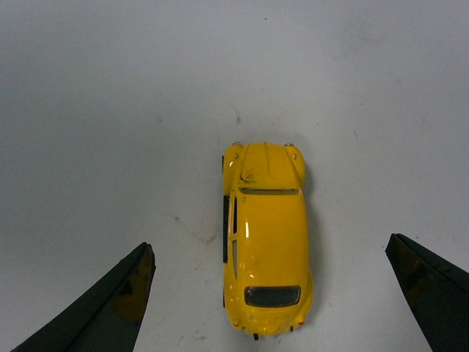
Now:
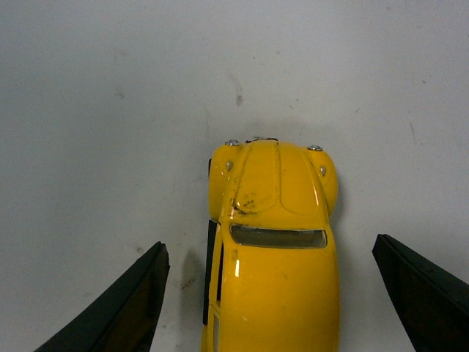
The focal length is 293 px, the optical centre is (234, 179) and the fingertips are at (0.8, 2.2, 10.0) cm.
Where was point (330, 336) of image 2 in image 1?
[302, 243]
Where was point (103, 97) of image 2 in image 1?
[148, 123]
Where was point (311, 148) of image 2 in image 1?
[287, 144]
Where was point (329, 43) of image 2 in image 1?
[296, 82]
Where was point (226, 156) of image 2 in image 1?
[234, 151]
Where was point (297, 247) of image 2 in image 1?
[280, 194]
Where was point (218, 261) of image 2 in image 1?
[233, 209]
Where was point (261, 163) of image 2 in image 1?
[255, 153]
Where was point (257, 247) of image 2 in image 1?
[256, 195]
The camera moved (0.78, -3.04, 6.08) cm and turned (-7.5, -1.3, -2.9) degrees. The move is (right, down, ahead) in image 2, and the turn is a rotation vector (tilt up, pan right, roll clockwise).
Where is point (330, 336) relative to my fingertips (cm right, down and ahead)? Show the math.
In image 1: (302, 243)
Lens distortion: small
Corrected for the turn = (302, 243) rotated by (7.5, 1.3, 2.9) degrees = (305, 207)
Parallax in y = 207 − 336 = -129 px
Pixels from centre = 207 − 179 = 28 px
Depth = (focal length × move down − pixels from centre × move ahead) ÷ parallax = (293 × (-3.04) − 28 × 6.08) ÷ (-129) = (-890.72 − 170.24) ÷ (-129) = -1060.96 ÷ (-129) = 8.2 cm
Right of the camera = (x − centre x) × depth ÷ focal length = (330 − 234) × 8.2 ÷ 293 = 2.7 cm
Down from the camera = (y − centre y) × depth ÷ focal length = (336 − 179) × 8.2 ÷ 293 = 4.4 cm
Offset = (right, down, depth) − fingertips = (2.7, 4.4, 8.2) − (0.8, 2.2, 10.0) = (1.9, 2.2, -1.8) cm
Between the fingers? maybe
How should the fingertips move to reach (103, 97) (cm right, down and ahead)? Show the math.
In image 1: (148, 123)
Lens distortion: small
Corrected for the turn = (148, 123) rotated by (7.5, 1.3, 2.9) degrees = (156, 78)
Parallax in x = 156 − 103 = 53 px
Pixels from centre = 156 − 234 = -78 px
Depth = (focal length × move right − pixels from centre × move ahead) ÷ parallax = (293 × 0.78 − (-78) × 6.08) ÷ 53 = (228.54 − (-474.24)) ÷ 53 = 702.78 ÷ 53 = 13.3 cm
Right of the camera = (x − centre x) × depth ÷ focal length = (103 − 234) × 13.3 ÷ 293 = -5.9 cm
Down from the camera = (y − centre y) × depth ÷ focal length = (97 − 179) × 13.3 ÷ 293 = -3.7 cm
Offset = (right, down, depth) − fingertips = (-5.9, -3.7, 13.3) − (0.8, 2.2, 10.0) = (-6.7, -5.9, 3.3) cm
Between the fingers? no
